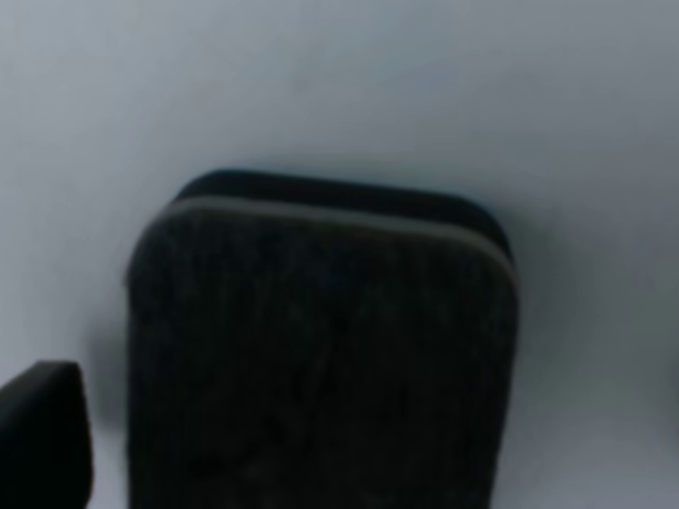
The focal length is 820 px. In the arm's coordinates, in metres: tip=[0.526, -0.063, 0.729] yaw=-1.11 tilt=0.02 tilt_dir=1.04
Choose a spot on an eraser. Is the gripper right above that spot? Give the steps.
Eraser: at (323, 345)
Spot straight below the gripper: (399, 398)
Error right in the image ≈ -0.010 m
Error up in the image ≈ 0.014 m
Image right, in the arm's axes = (cos(yaw), sin(yaw)) = (cos(-1.11), sin(-1.11)) = (0.445, -0.896)
Image up, in the arm's axes = (-sin(yaw), cos(yaw)) = (0.896, 0.445)
Move = error right × image right + error up × image up = -0.010 × (0.445, -0.896) + 0.014 × (0.896, 0.445) = (0.008, 0.015) m
New position = tip + move = (0.526, -0.063) + (0.008, 0.015) = (0.534, -0.048) m
Length of the move = √(0.008² + 0.015²) = 0.017 m
Lined up (within 0.02 m)? 0.017 < 0.02, so yes
